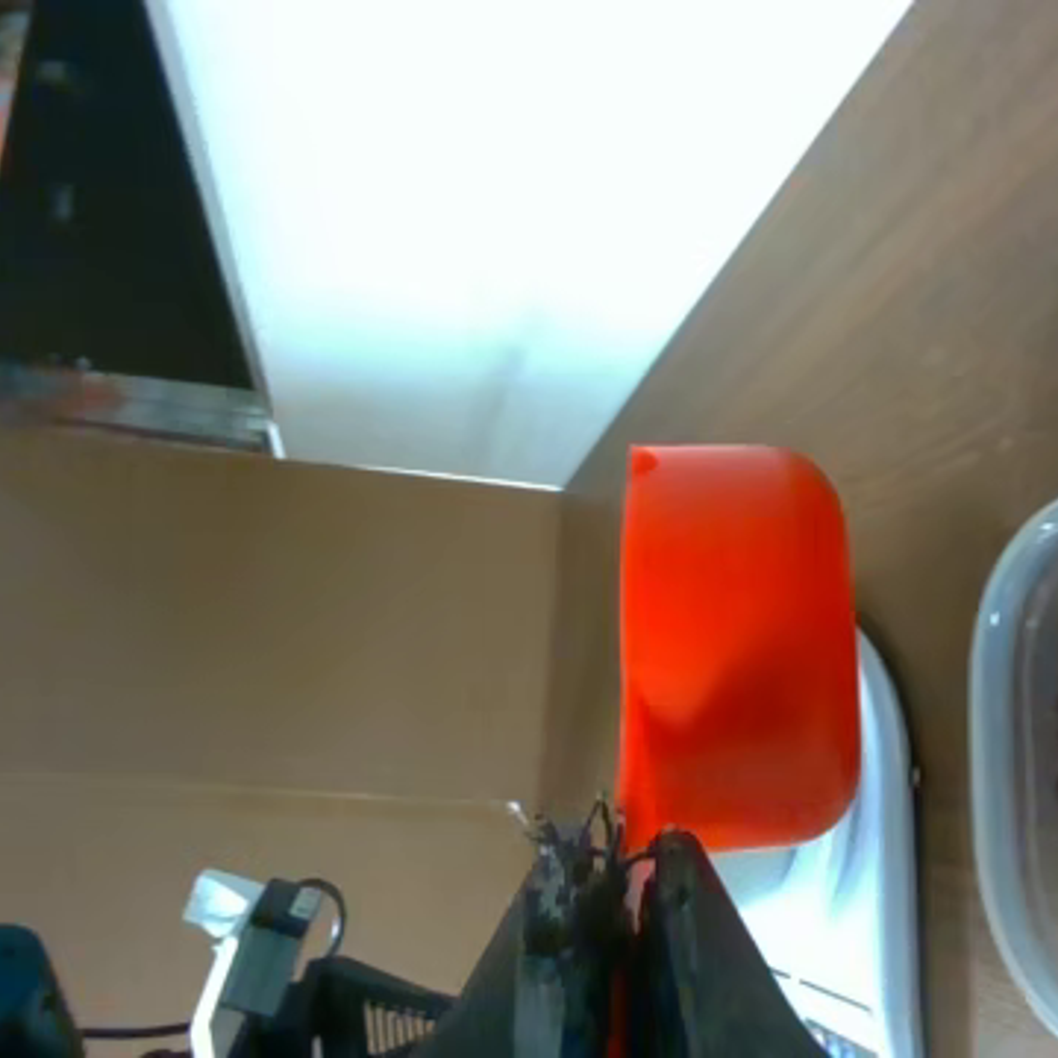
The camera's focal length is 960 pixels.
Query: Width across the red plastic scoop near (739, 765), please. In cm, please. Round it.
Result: Just about 3 cm.
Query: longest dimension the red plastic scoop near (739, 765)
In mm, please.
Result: close to 51 mm
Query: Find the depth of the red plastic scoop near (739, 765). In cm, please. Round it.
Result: Roughly 11 cm from the viewpoint.
